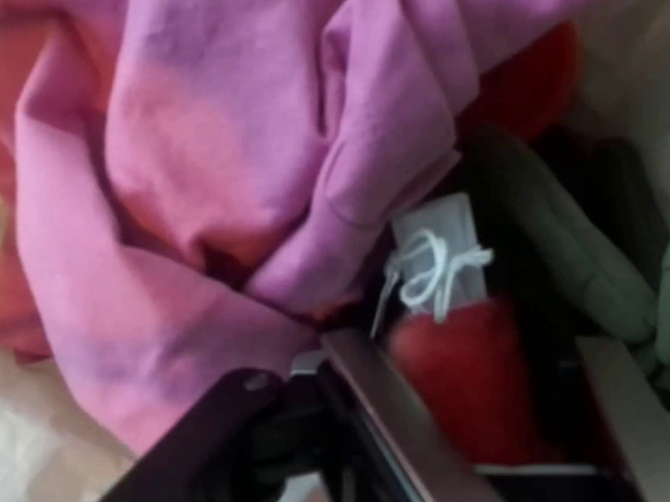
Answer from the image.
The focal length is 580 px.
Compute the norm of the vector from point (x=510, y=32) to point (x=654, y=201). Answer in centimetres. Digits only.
6.7
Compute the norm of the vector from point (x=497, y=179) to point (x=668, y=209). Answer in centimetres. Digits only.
4.7
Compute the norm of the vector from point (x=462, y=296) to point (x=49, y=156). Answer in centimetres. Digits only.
10.6
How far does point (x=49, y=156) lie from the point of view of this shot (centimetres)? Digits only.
14.2
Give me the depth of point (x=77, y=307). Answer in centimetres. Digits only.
13.9
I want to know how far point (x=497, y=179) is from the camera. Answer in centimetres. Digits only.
15.0
